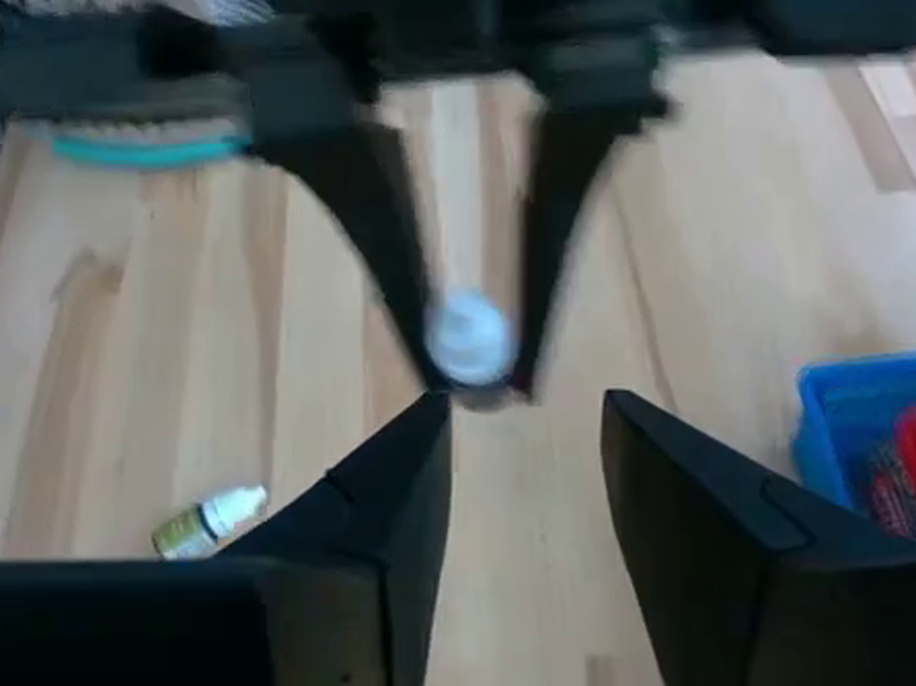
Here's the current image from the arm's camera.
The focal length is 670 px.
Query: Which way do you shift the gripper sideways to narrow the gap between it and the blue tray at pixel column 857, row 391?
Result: Right
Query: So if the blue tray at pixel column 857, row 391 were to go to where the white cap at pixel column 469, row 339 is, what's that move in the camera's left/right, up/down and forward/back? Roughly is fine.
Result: Left 0.15 m, then up 0.02 m, then back 0.11 m
